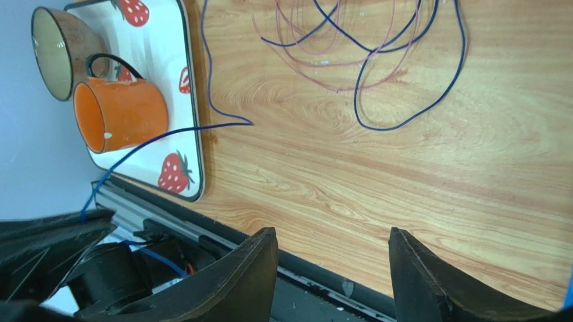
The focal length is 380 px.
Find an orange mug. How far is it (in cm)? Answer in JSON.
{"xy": [120, 106], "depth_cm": 45.6}
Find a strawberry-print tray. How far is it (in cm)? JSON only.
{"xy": [138, 19], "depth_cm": 49.6}
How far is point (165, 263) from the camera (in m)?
0.54
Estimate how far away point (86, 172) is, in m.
0.74
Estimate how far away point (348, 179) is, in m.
0.36
